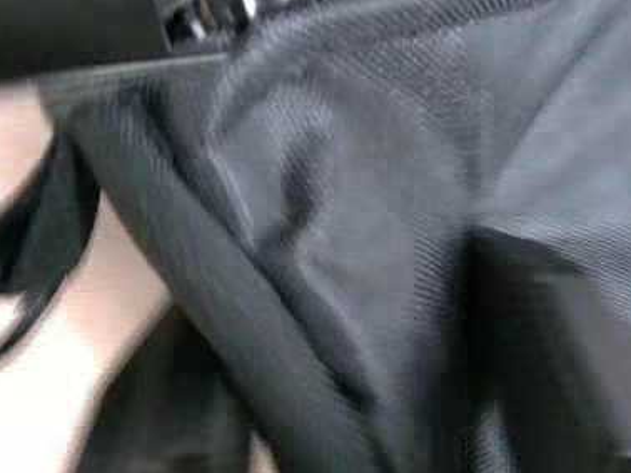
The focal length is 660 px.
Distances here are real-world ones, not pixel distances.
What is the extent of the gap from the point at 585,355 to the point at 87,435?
1.91 inches

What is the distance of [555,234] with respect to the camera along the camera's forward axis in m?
0.107

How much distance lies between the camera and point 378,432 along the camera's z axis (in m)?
0.075

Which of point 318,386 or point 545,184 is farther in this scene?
point 545,184

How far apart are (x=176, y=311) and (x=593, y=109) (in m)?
0.076

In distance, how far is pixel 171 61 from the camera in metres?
0.066

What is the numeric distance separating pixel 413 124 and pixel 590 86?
0.127 feet

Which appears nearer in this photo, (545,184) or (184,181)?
(184,181)

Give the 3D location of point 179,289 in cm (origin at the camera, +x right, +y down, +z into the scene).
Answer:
(-1.4, 0.6, 6.9)

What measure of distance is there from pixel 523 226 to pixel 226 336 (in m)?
0.056

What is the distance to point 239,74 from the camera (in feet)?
0.224

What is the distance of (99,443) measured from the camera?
62 millimetres

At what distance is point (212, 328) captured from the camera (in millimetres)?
68

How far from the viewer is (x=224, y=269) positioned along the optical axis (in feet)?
0.226

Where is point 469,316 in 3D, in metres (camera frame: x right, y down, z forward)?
(0.020, 0.011, 0.089)

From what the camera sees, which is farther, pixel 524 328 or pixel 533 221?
pixel 533 221

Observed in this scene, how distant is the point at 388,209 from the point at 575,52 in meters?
0.045

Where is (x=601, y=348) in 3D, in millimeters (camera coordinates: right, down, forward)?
(28, 11, 66)

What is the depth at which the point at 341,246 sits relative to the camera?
0.077m

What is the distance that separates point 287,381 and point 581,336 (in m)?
0.030

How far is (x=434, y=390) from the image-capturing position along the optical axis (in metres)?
0.083
